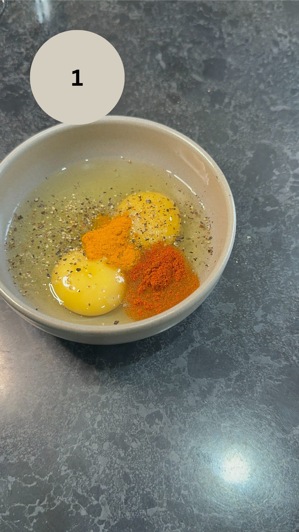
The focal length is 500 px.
How wide is the turmeric powder @ [111, 242] where the fingers would close on it?
=> 0.031 m
Please, the length of the ground spice @ [158, 282]?
=> 0.043 m
Quick check: width of the egg yolk @ [87, 284]?
=> 0.040 m
Looking at this photo, what's the depth of the turmeric powder @ [111, 242]?
=> 0.279 m
